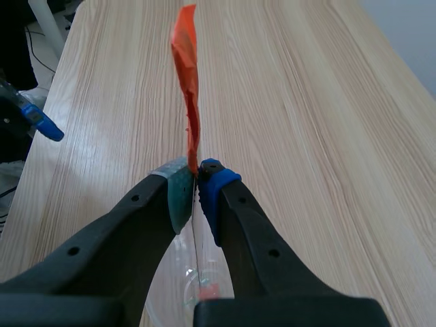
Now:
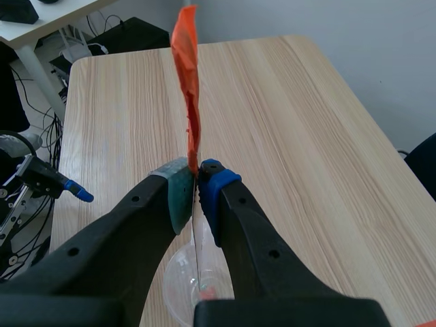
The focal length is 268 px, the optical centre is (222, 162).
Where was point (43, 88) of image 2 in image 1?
[50, 39]
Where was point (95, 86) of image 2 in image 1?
[102, 28]
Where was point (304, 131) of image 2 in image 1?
[349, 106]
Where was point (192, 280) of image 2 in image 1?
[188, 271]
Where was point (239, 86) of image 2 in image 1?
[273, 47]
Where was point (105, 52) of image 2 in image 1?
hidden
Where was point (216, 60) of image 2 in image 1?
[249, 17]
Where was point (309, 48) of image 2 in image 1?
[359, 16]
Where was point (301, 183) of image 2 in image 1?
[342, 166]
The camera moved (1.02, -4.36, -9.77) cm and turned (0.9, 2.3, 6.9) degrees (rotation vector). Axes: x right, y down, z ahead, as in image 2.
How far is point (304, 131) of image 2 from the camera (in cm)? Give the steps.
In image 1: (349, 106)
Lens distortion: small
With the camera's turn undone = (349, 106) rotated by (-0.9, -2.3, -6.9) degrees = (328, 97)
Parallax in y = 97 - 131 = -34 px
Pixels from centre = 97 - 162 = -65 px
Depth = (focal length * move down - pixels from centre * move ahead) / parallax = (268 * (-4.36) - (-65) * (-9.77)) / (-34) = (-1168.48 - 635.05) / (-34) = -1803.53 / (-34) = 53.0 cm
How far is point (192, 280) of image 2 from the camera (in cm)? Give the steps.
In image 1: (188, 271)
Lens distortion: small
With the camera's turn undone = (188, 271) rotated by (-0.9, -2.3, -6.9) degrees = (191, 280)
Parallax in x = 191 - 192 = -1 px, too small to triangulate
Depth: about 36.2 cm
